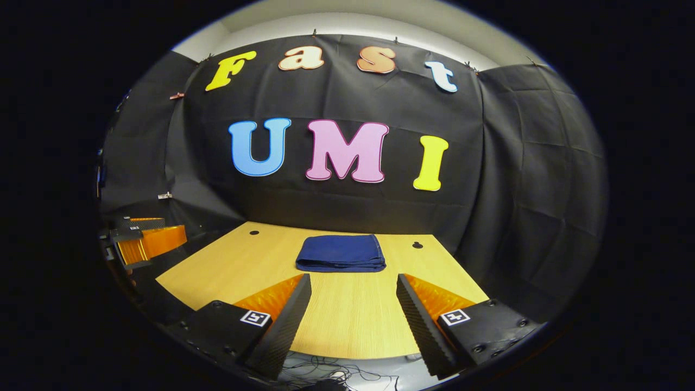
* **the table located at (347, 320) depth value:** 33 centimetres
* **the spot at (262, 294) depth value:** 10 centimetres
* **the spot at (240, 180) depth value:** 72 centimetres
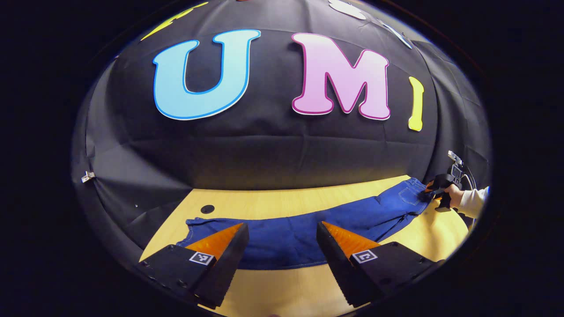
* **the wooden table located at (273, 202) depth value:** 49 centimetres
* **the spot at (354, 136) depth value:** 42 centimetres
* **the spot at (382, 93) depth value:** 34 centimetres
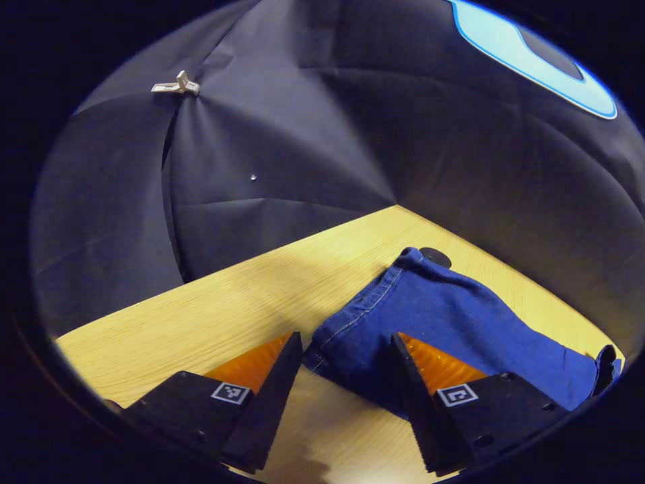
* **the spot at (423, 397) depth value:** 7 centimetres
* **the table located at (222, 303) depth value:** 21 centimetres
* **the spot at (320, 164) depth value:** 40 centimetres
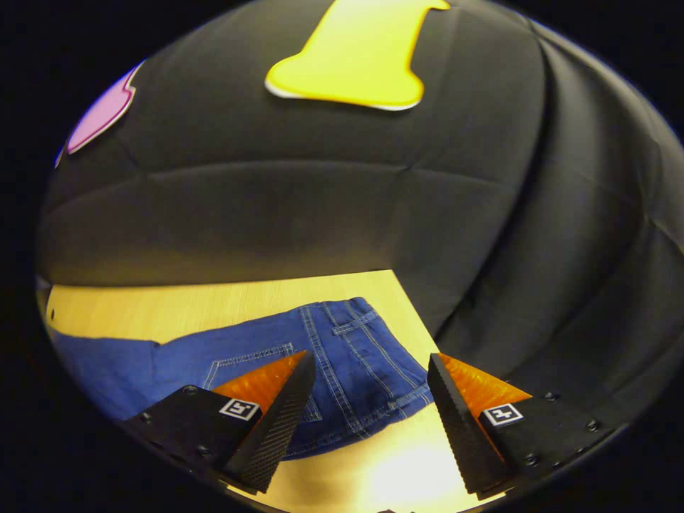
* **the spot at (558, 315) depth value:** 35 centimetres
* **the waist located at (355, 357) depth value:** 23 centimetres
* **the spot at (229, 278) depth value:** 32 centimetres
